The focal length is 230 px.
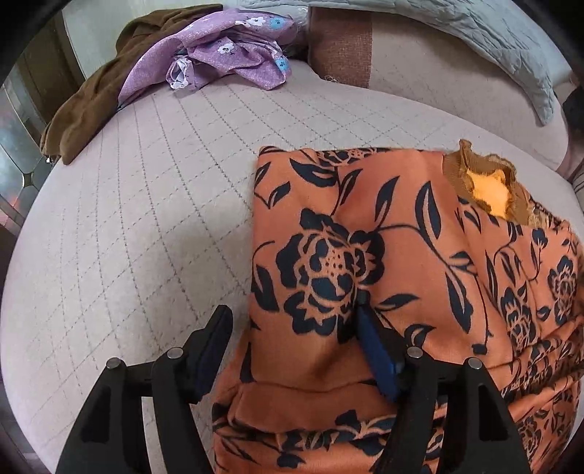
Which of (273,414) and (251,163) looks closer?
(273,414)

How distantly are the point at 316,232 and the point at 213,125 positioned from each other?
195 millimetres

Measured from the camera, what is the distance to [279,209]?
0.127m

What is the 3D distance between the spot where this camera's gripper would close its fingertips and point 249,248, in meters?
0.049

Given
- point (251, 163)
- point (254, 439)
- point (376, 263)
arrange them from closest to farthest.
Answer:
point (254, 439)
point (376, 263)
point (251, 163)

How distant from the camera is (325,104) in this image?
23.9cm

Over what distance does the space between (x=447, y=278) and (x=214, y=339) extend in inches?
5.05

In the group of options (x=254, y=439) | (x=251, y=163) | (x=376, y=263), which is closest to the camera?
(x=254, y=439)

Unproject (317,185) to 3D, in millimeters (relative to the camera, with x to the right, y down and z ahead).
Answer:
(17, -43, 143)

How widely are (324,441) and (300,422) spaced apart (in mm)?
20

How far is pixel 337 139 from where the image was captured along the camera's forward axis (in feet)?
0.665

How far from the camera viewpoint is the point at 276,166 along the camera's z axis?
145 mm

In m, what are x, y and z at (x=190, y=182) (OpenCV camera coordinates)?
(-0.089, -0.060, 0.177)

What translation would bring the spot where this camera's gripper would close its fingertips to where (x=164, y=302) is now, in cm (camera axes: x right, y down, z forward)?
(-8.5, 0.1, 0.1)

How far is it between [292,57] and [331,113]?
0.770 feet

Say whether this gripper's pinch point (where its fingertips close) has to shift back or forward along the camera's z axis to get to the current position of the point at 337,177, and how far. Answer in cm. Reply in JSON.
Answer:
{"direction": "forward", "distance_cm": 2.3}

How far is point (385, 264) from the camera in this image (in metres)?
0.118

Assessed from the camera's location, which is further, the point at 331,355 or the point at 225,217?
the point at 225,217

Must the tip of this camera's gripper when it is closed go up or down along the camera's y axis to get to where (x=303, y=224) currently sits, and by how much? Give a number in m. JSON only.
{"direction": "up", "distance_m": 0.049}

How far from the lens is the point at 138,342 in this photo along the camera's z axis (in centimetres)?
11.8

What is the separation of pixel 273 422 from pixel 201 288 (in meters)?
0.092

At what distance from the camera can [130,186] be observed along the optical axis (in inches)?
7.10

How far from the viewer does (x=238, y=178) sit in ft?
0.582

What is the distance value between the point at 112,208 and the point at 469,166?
0.371 metres

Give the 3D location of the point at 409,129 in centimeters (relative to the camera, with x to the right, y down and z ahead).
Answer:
(14.6, -14.9, 22.0)

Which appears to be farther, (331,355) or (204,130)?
(204,130)

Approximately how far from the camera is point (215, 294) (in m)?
0.135
